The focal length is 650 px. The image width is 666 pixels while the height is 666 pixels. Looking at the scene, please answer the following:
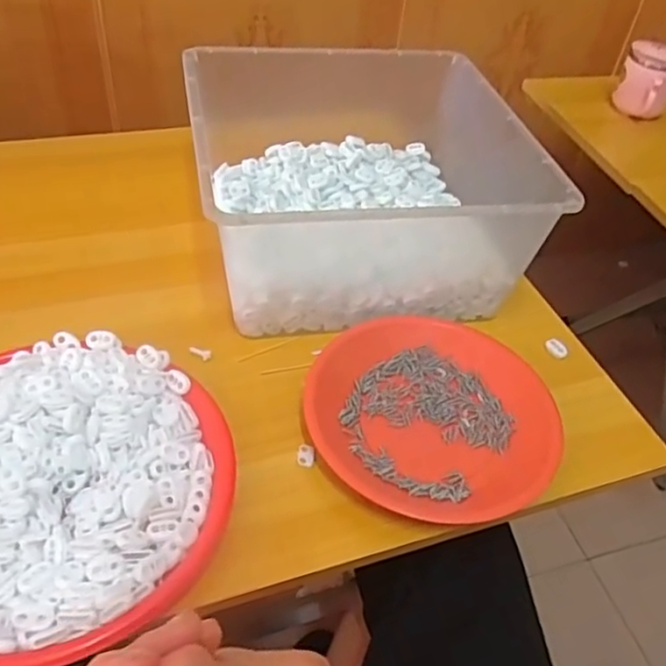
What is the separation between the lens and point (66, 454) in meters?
0.439

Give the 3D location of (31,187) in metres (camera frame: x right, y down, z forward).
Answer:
(-0.295, -0.142, 0.642)

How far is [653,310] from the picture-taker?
107.5 cm

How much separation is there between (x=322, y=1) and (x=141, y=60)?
10.42 inches

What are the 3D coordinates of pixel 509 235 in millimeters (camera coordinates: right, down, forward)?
(149, -82, 552)

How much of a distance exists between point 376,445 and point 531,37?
843 mm

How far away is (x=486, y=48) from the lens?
104.7 centimetres

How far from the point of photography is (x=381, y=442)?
50.5 centimetres

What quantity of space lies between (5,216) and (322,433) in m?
0.383

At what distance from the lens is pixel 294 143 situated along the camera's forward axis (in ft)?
2.311

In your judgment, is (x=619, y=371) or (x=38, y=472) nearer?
(x=38, y=472)

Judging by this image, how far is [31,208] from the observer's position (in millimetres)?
636

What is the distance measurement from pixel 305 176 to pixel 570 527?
69.4 cm

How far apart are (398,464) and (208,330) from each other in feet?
0.669

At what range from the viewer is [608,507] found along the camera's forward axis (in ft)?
3.410

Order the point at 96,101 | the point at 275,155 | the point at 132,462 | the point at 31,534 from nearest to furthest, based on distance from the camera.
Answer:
the point at 31,534 < the point at 132,462 < the point at 275,155 < the point at 96,101

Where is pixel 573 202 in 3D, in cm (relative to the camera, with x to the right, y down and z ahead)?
(18.8, -10.2, 51.2)

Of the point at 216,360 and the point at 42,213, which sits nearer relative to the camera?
the point at 216,360

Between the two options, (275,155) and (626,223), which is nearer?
(275,155)

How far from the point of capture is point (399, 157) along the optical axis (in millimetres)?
724

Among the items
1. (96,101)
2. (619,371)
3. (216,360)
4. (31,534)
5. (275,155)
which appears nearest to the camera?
(31,534)

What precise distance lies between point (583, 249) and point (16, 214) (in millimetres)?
910

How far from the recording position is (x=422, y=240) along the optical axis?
0.587 meters
